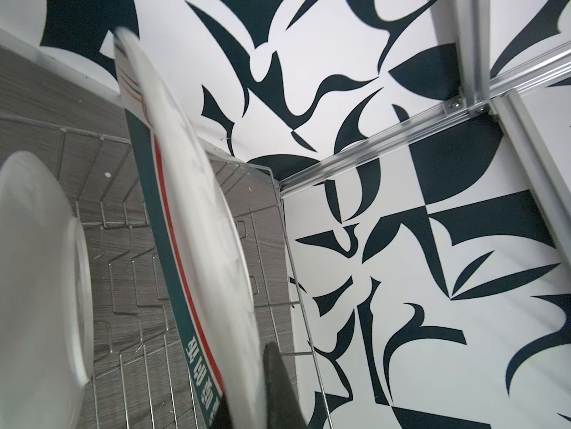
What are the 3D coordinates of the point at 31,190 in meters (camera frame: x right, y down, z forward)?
(-0.139, -0.012, 0.116)

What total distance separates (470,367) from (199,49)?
607 millimetres

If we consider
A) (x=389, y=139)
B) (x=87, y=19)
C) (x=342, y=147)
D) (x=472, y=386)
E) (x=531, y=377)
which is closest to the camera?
(x=87, y=19)

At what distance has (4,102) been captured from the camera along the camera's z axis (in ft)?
0.742

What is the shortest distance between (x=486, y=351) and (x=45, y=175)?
575mm

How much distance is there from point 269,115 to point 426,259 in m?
0.385

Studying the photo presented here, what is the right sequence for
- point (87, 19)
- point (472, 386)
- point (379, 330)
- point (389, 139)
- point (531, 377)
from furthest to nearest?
point (389, 139) > point (379, 330) > point (472, 386) > point (531, 377) > point (87, 19)

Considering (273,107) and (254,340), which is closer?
(254,340)

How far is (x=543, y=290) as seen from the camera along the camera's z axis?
38.8 cm

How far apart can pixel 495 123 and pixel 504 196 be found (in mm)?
126

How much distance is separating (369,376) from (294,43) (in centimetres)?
56.0

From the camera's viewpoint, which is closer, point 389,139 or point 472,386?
point 472,386

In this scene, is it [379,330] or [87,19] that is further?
[379,330]

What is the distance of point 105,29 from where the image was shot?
0.279m

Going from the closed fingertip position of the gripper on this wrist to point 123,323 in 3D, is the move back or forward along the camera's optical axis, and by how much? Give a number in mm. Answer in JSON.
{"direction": "forward", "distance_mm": 170}

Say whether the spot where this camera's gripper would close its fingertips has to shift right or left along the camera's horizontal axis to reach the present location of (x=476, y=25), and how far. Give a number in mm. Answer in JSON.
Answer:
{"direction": "right", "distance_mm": 245}

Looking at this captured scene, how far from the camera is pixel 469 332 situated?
1.378 ft

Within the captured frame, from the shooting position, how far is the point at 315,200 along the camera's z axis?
0.644 m

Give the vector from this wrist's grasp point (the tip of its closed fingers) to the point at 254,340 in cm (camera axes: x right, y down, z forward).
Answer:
(0.4, -2.2, -3.4)

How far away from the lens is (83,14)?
0.262 metres

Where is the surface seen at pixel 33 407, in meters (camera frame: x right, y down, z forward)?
(-0.112, 0.080, 0.093)

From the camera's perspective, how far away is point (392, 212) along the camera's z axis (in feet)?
1.730

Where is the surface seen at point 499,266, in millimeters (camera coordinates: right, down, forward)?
(333, 76, 419)

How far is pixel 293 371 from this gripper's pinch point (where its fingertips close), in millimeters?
471

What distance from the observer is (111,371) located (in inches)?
9.60

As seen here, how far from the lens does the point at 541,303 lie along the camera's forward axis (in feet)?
1.267

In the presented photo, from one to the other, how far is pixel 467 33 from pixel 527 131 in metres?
0.185
